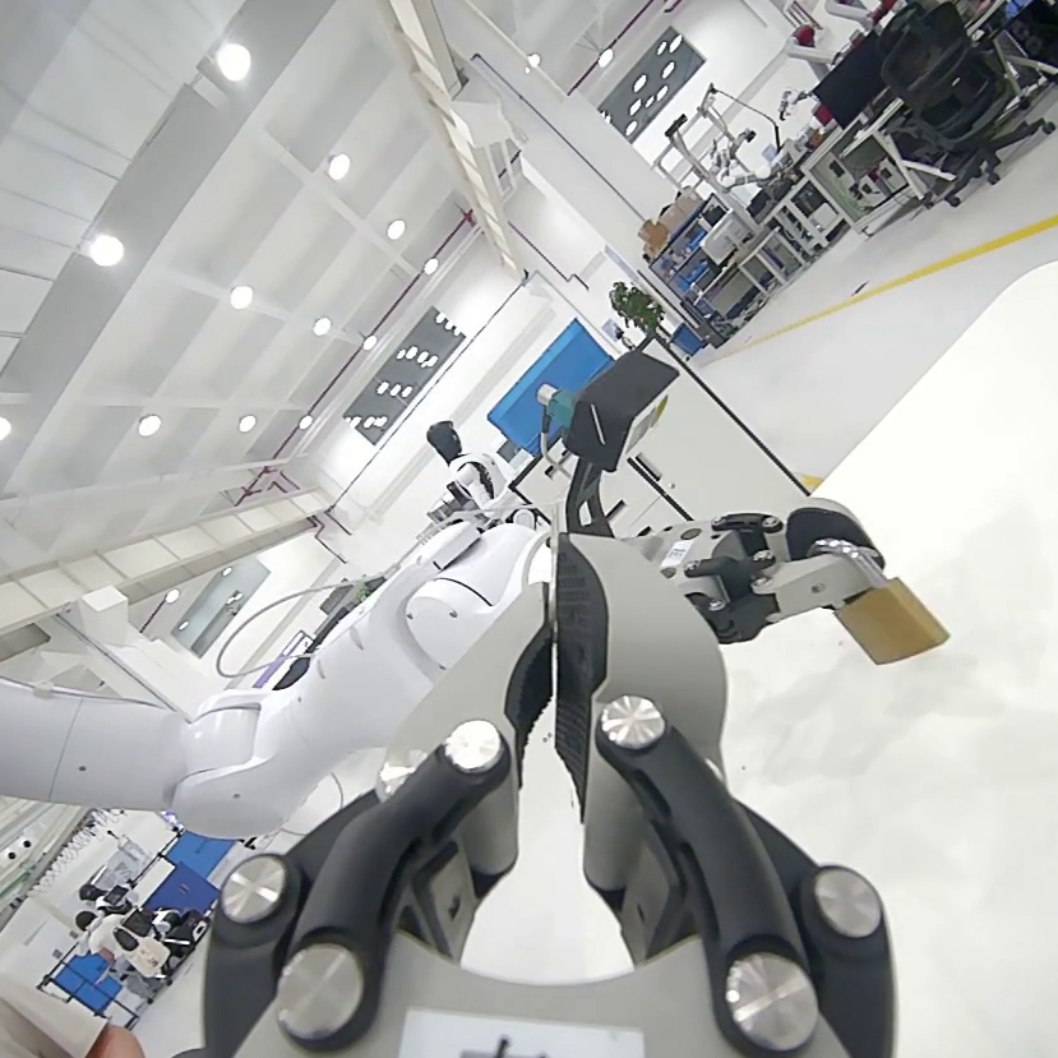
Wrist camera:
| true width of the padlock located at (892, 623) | 3.6 centimeters. |
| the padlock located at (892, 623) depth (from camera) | 28.8 centimeters. |
